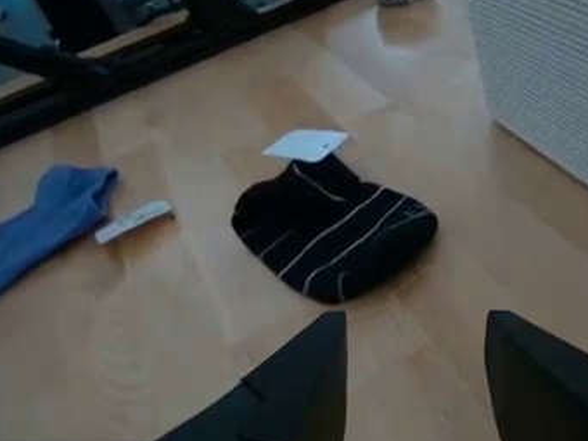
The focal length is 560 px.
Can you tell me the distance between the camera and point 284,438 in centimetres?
6.0

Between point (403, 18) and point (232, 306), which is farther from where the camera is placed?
point (403, 18)

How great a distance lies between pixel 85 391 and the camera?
0.296 m

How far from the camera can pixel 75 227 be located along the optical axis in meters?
0.407

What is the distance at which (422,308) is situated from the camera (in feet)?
0.869

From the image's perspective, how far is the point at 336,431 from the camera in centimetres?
8.9

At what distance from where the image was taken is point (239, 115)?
0.475m

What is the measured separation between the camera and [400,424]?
22.5 cm

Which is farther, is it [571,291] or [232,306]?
[232,306]

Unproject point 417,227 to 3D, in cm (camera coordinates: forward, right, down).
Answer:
(29.1, 6.6, 0.4)

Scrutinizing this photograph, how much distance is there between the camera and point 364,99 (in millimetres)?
432

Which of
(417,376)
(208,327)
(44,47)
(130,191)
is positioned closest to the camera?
(417,376)

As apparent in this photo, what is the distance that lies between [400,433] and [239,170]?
9.45 inches

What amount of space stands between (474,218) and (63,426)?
0.234 meters

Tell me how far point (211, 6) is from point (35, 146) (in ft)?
0.699

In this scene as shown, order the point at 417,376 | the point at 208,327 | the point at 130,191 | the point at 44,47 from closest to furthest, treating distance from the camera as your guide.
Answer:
the point at 417,376 < the point at 208,327 < the point at 130,191 < the point at 44,47

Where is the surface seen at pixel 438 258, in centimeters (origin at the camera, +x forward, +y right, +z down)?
(28.6, 7.6, 2.0)

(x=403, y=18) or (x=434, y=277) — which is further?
(x=403, y=18)

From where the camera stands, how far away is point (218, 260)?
1.125ft

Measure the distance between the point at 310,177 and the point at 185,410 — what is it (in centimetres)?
14.9

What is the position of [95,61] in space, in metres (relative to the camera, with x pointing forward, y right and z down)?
(0.583, -0.192, -0.156)

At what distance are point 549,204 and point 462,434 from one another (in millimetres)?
140

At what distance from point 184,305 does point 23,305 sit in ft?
0.385
